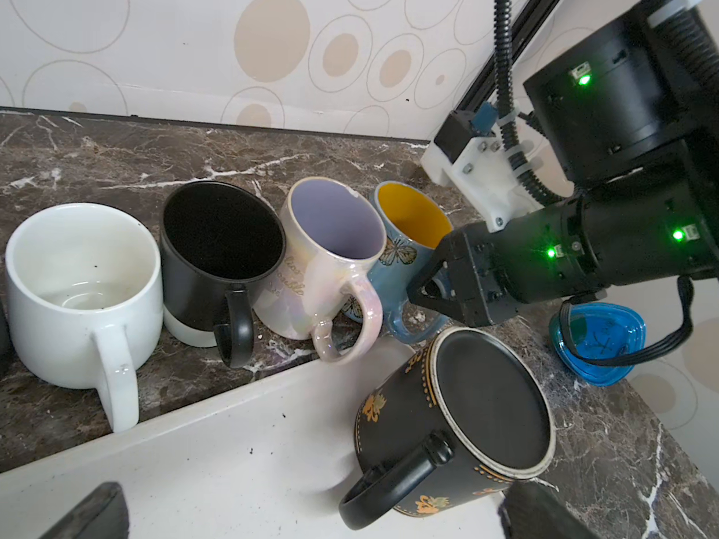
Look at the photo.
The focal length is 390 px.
In this image, the depth of the handle is roughly 240 millimeters.
Straight-line range from the fingertips to the blue mug: 262 millimeters.
The side offset from the fingertips to the handle works out to 48 millimeters to the right.
